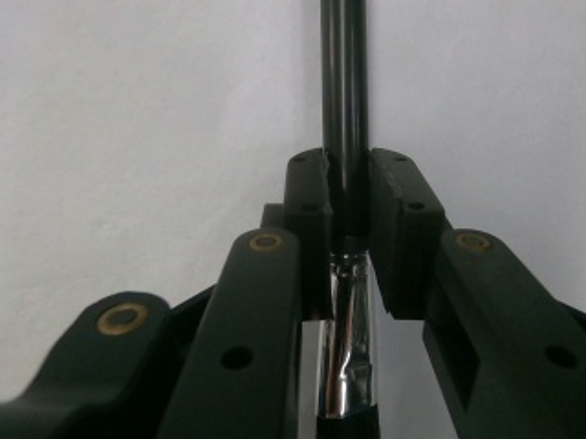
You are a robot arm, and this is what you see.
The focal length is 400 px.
> What's the camera depth reading for pixel (423, 117)?
A. 0.070 m
B. 0.113 m
B
> Roughly how far is pixel (423, 59) from pixel (425, 366) in the actual scene?
A. 0.089 m
B. 0.148 m
A
> Estimate the distance that separates pixel (414, 403) and pixel (379, 357).
0.020 m
> How far would I have to move to get from pixel (55, 110) to pixel (423, 117) in a straight line?
A. 0.107 m
B. 0.029 m
C. 0.056 m
D. 0.206 m
A
> From where this photo was taken, how far away is pixel (24, 213)?
A. 0.538 m
B. 0.120 m
C. 0.198 m
D. 0.326 m
B
> Pixel (423, 59) — depth?
A. 0.039 m
B. 0.114 m
C. 0.023 m
D. 0.067 m
B
